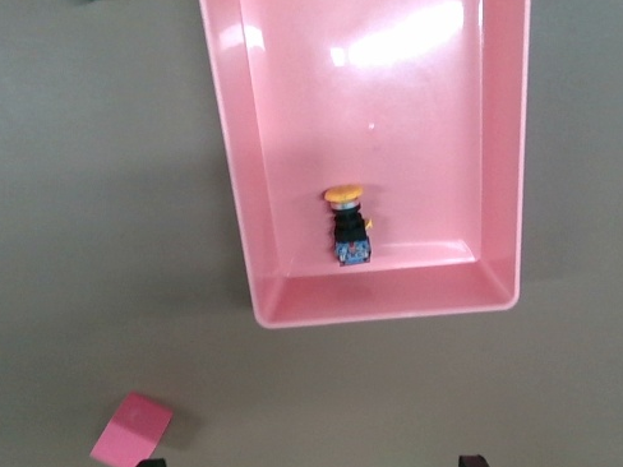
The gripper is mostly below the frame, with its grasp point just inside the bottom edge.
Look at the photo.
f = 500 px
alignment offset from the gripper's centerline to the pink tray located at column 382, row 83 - 4.8 centimeters right, then 21.4 centimeters up
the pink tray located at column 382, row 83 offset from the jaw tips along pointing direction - 33.3 centimeters
